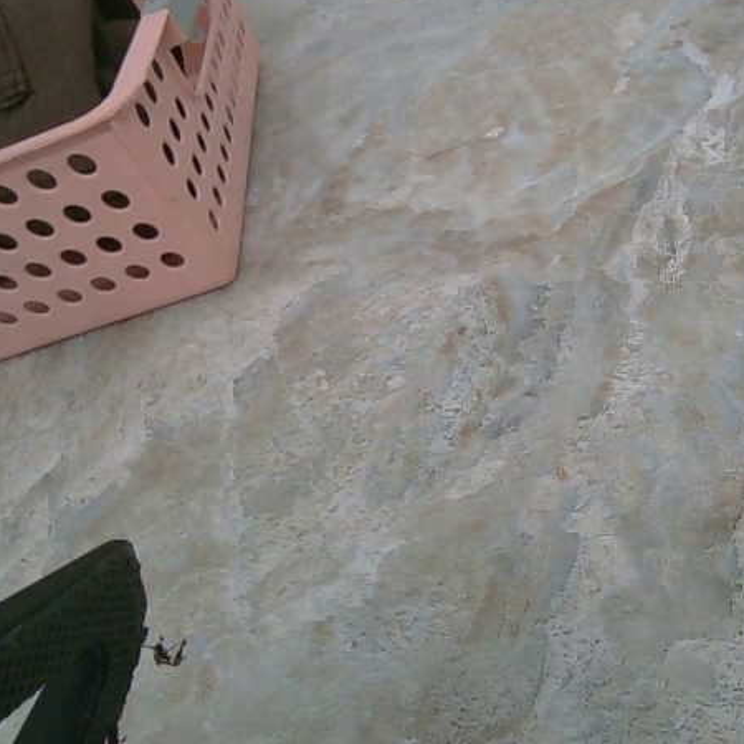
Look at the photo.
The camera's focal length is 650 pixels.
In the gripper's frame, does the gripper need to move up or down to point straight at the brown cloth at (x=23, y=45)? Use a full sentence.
In the end effector's frame, pointing straight at the brown cloth at (x=23, y=45) requires the gripper to move up.

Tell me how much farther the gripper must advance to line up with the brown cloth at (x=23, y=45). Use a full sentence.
The axial distance from the jaws to the brown cloth at (x=23, y=45) is 7.5 in.

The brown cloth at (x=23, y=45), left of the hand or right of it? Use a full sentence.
In this image, the brown cloth at (x=23, y=45) sits on the gripper's left.

